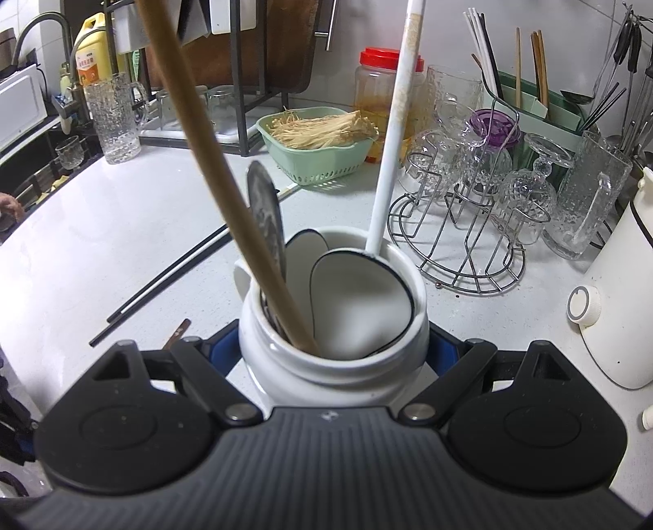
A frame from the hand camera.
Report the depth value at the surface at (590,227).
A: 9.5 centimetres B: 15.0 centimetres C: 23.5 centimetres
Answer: C
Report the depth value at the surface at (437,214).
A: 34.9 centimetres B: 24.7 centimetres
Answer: A
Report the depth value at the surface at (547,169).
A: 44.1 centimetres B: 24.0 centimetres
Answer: B
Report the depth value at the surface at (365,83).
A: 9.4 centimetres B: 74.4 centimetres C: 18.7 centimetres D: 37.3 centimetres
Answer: D
